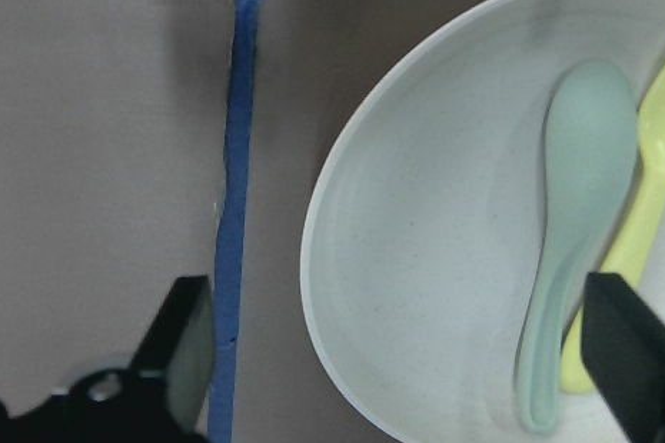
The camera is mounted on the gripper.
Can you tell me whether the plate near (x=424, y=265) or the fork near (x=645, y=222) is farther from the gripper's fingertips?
fork
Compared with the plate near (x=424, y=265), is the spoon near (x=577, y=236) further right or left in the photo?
right
